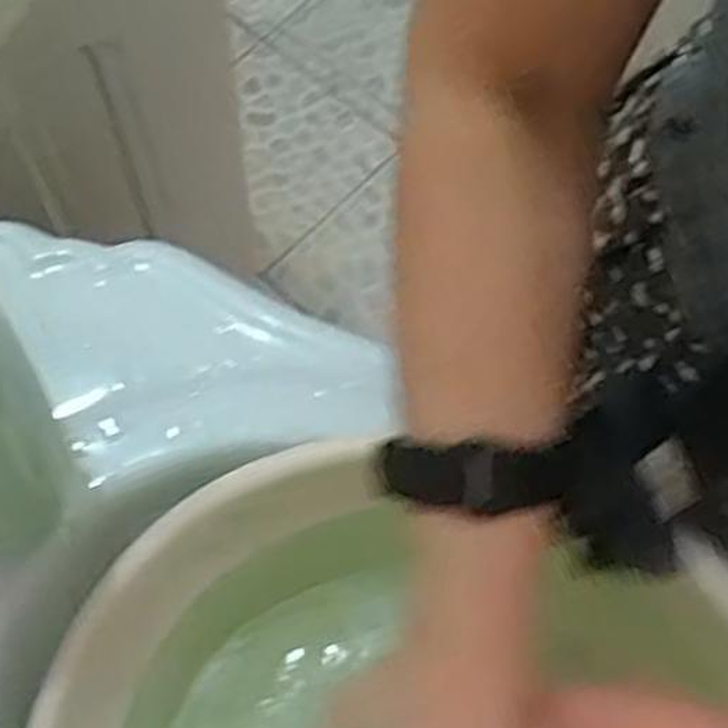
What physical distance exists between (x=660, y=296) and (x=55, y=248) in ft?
1.055

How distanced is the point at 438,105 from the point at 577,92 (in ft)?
0.138

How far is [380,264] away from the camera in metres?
1.460

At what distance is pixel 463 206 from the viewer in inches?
13.22

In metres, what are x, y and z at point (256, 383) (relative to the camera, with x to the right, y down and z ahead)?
(-0.059, 0.010, 0.530)

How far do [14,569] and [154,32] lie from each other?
0.383 meters

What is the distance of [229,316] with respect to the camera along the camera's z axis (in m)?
0.559

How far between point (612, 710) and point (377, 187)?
120.6 cm

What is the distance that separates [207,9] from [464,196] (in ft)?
1.409

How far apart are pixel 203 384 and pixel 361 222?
97.4 cm

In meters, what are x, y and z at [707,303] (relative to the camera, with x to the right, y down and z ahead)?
(0.129, -0.023, 0.417)

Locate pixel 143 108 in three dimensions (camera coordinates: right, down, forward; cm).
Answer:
(-16.2, -18.7, 71.3)

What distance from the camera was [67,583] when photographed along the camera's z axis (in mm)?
494

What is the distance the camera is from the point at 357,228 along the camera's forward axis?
1.474 meters

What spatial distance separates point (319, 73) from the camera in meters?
1.606

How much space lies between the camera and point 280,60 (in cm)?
161.2

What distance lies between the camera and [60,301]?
54.3 cm

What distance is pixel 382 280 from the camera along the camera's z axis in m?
1.454
